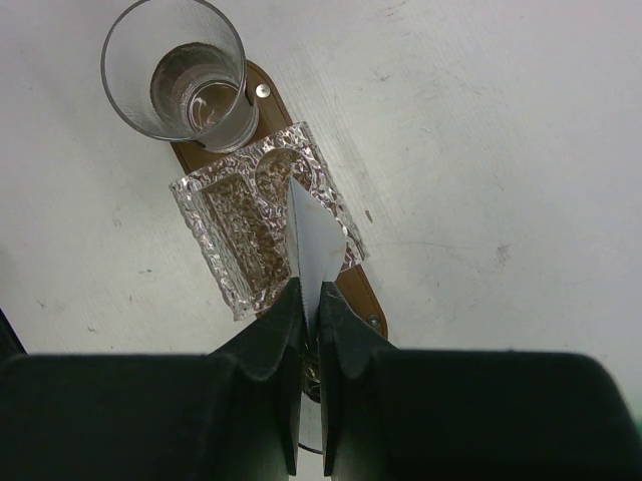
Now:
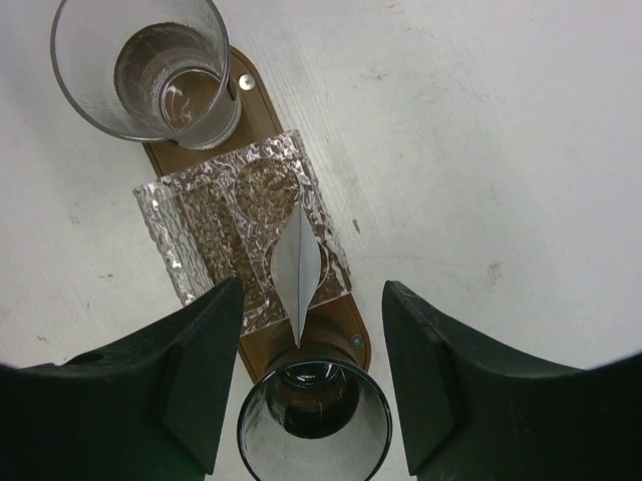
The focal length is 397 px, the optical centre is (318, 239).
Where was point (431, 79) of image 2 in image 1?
[431, 77]
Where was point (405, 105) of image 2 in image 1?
[408, 103]
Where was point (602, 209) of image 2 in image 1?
[605, 189]
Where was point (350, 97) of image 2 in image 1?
[357, 99]
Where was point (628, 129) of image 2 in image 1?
[626, 111]
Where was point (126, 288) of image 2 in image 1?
[163, 281]
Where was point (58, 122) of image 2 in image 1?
[101, 137]
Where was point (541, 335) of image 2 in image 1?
[553, 313]
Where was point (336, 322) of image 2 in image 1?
[353, 304]
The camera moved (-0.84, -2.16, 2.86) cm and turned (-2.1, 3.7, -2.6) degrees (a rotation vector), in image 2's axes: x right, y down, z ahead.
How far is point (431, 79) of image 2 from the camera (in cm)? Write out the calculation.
Same point in image 1: (431, 77)
Lens distortion: small
With the camera's turn undone = (431, 77) rotated by (2.1, -3.7, 2.6) degrees = (413, 67)
Disparity in x = 413 − 431 = -18 px
Pixels from centre = 413 − 318 = 95 px
Depth = (focal length × move right − pixels from centre × move ahead) / disparity = (397 × (-0.84) − 95 × 2.86) / (-18) = (-333.48 − 271.7) / (-18) = -605.18 / (-18) = 33.6 cm
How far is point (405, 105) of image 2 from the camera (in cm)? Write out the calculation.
Same point in image 1: (408, 103)
Lens distortion: small
With the camera's turn undone = (408, 103) rotated by (2.1, -3.7, 2.6) degrees = (389, 92)
Disparity in x = 389 − 405 = -16 px
Pixels from centre = 389 − 318 = 71 px
Depth = (focal length × move right − pixels from centre × move ahead) / disparity = (397 × (-0.84) − 71 × 2.86) / (-16) = (-333.48 − 203.06) / (-16) = -536.54 / (-16) = 33.5 cm
